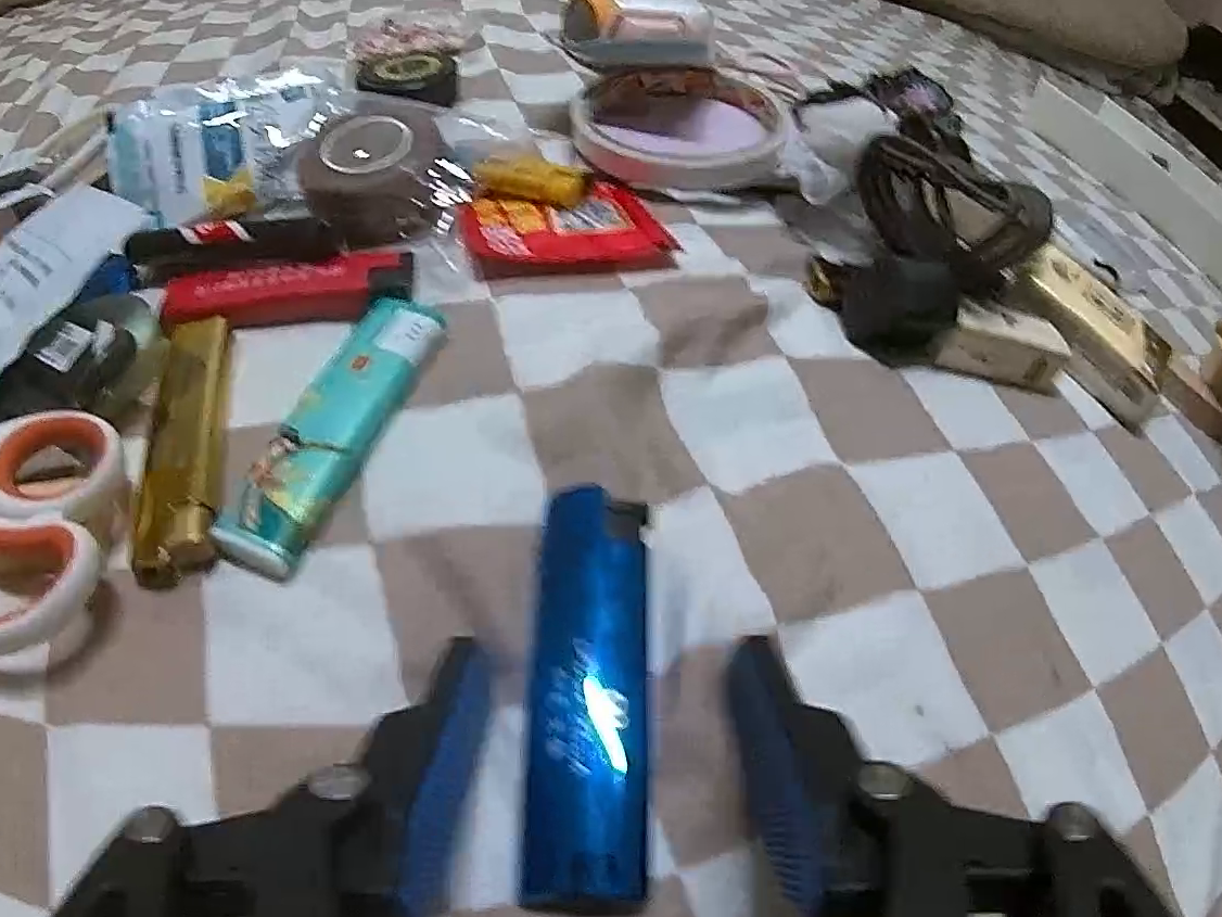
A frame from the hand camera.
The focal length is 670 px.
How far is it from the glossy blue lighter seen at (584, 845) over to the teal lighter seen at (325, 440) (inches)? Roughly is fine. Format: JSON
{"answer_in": 4}
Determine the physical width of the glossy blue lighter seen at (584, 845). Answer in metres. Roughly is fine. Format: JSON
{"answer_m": 0.02}
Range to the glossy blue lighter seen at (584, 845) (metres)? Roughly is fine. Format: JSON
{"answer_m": 0.09}
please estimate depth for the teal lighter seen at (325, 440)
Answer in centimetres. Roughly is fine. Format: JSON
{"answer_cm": 14}
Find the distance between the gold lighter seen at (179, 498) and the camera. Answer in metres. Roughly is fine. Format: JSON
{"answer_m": 0.12}
